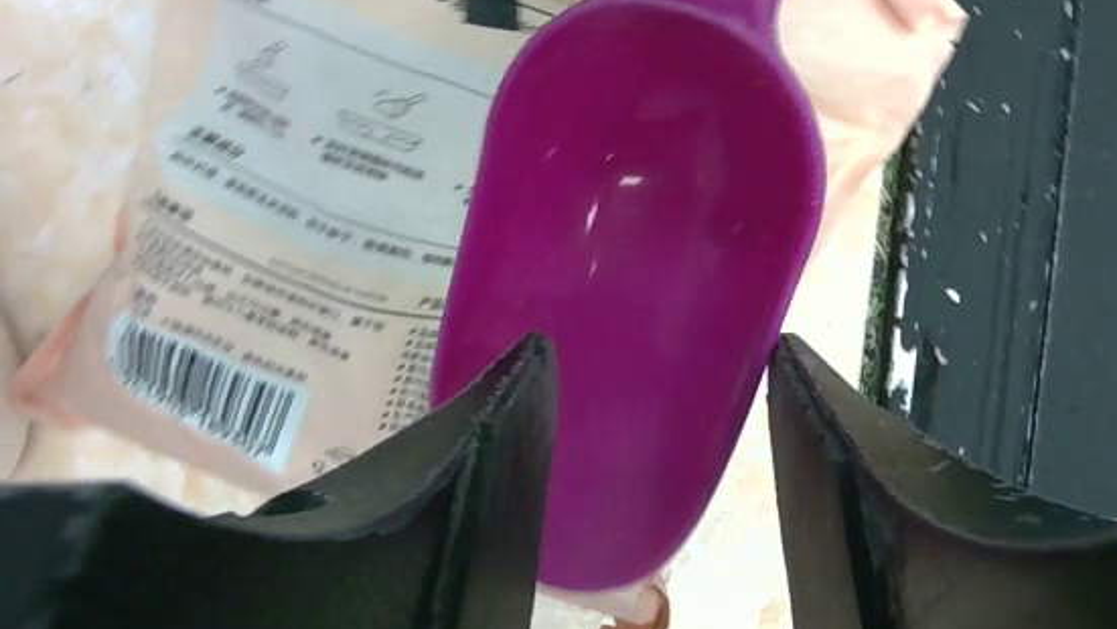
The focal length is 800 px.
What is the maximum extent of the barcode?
The maximum extent of the barcode is roughly 6.7 centimetres.
